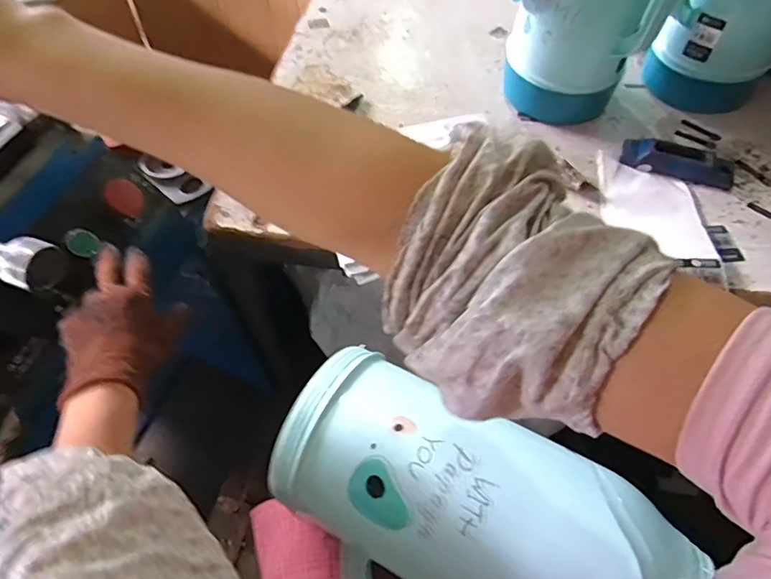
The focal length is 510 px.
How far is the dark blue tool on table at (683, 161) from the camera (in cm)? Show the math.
Endpoints: (622, 148), (734, 176)
True size ≈ 14.6 cm
Size in the image = √((734 − 622)² + (176 − 148)²) = 115 px
Depth = focal length × true size ÷ size in the image = 510 × 14.6 ÷ 115 = 64.7 cm
